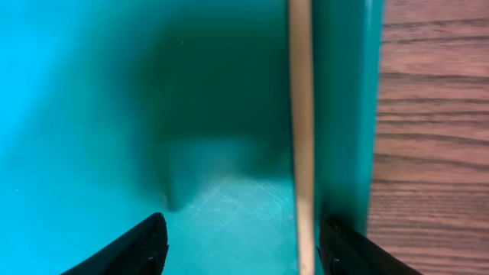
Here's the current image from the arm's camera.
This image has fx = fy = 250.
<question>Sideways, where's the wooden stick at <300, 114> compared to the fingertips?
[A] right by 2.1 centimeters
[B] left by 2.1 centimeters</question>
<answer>A</answer>
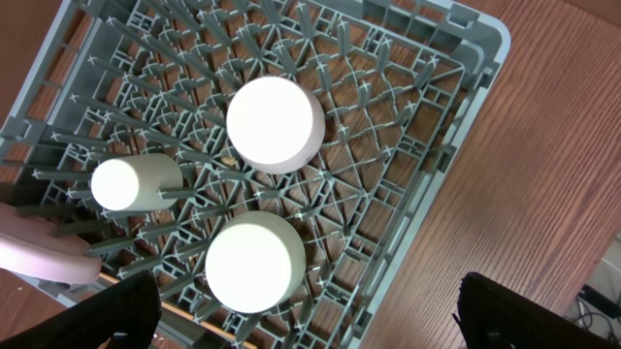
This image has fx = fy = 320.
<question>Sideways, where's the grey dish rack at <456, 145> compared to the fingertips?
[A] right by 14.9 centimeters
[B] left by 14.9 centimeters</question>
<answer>A</answer>
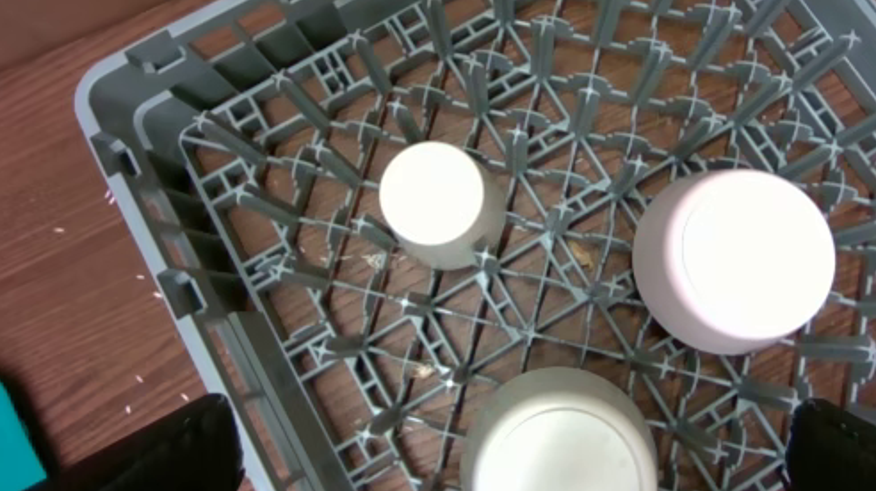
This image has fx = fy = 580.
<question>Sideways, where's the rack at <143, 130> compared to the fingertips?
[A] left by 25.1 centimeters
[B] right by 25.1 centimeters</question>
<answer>A</answer>
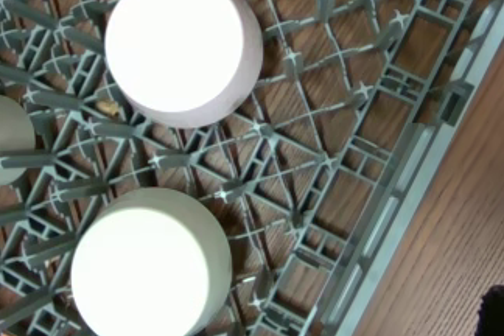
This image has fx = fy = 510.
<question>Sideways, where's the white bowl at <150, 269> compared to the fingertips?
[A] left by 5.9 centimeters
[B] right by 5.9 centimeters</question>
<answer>A</answer>
